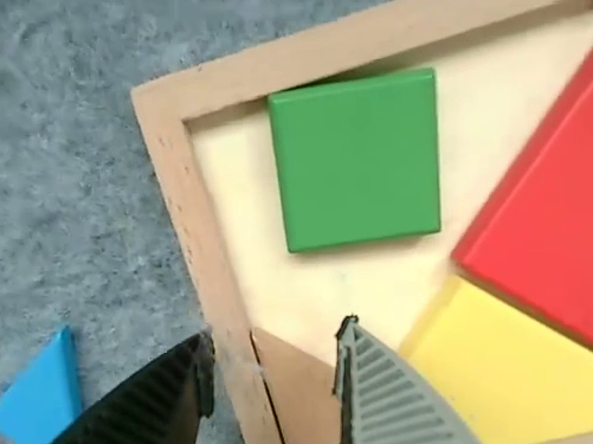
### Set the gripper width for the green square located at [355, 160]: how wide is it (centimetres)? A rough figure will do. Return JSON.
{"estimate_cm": 3}

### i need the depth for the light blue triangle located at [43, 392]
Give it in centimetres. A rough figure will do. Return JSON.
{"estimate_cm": 14}

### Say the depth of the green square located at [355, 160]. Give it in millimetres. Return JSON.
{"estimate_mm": 117}

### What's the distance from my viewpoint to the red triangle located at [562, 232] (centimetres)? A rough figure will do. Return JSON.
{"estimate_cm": 12}

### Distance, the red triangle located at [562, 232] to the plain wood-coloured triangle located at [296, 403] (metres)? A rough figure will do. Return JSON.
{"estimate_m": 0.07}

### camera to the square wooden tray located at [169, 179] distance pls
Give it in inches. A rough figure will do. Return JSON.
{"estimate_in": 5}

